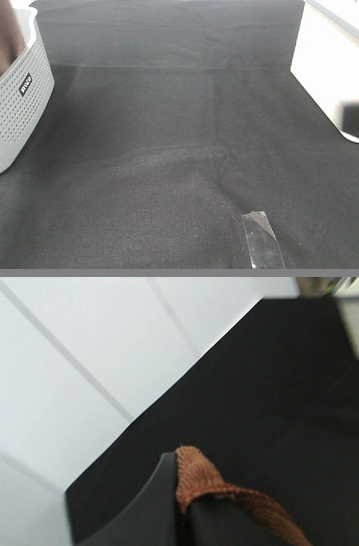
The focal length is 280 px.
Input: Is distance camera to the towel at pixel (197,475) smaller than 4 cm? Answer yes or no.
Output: No.
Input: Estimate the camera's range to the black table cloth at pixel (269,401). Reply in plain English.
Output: The depth at the black table cloth at pixel (269,401) is 84.3 cm.
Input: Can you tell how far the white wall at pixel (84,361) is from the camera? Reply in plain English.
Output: Seen from the camera, the white wall at pixel (84,361) lies at a depth of 97.8 cm.
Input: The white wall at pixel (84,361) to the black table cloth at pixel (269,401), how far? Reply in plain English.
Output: Measured point to point, the white wall at pixel (84,361) and the black table cloth at pixel (269,401) are 63.6 cm apart.
